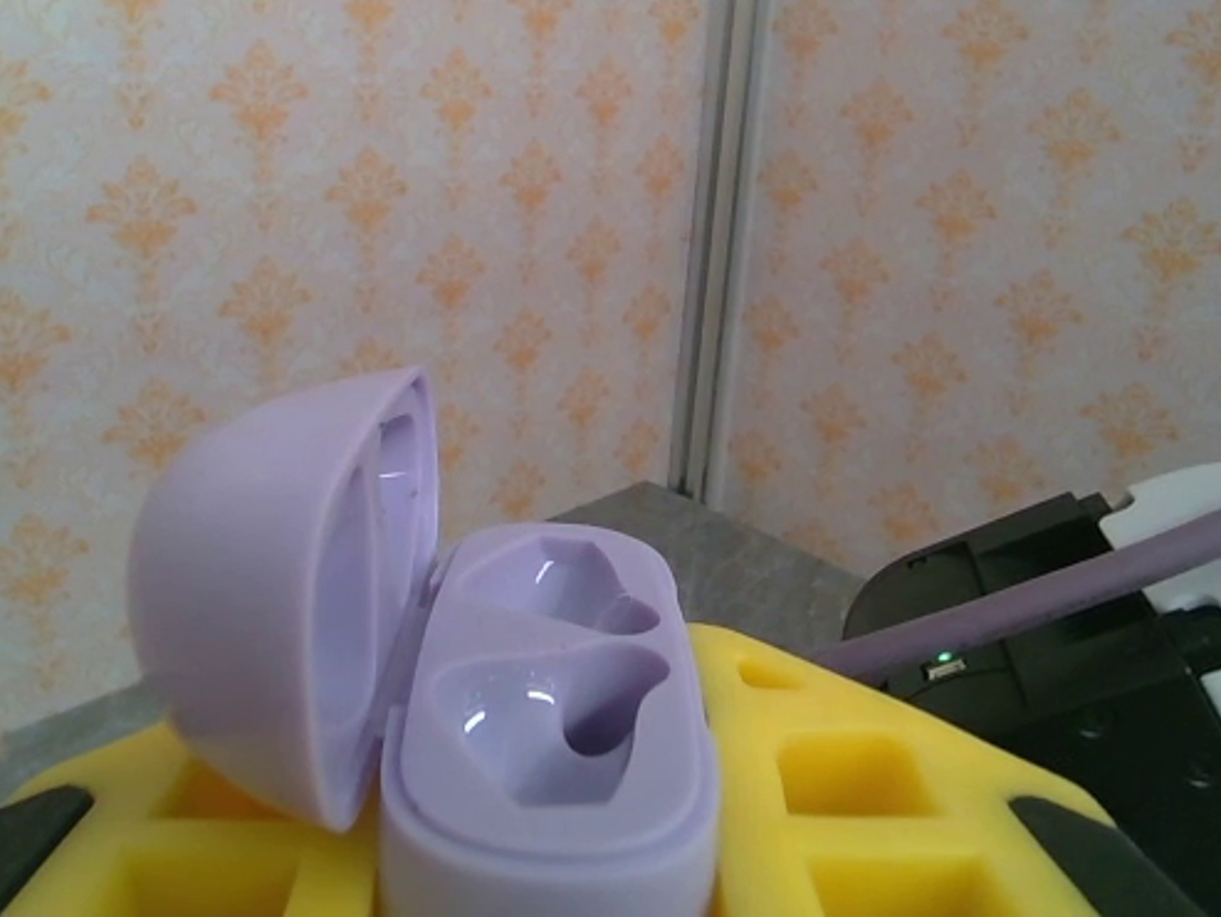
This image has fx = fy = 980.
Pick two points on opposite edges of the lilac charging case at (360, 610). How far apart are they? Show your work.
True span ≈ 3.9 cm
Opposite edges: (172, 467), (709, 875)
Span in the image = √((709 − 172)² + (875 − 467)²) = 674 px
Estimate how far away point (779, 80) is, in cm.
79.8
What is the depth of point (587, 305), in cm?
78.6
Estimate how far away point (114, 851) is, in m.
0.057
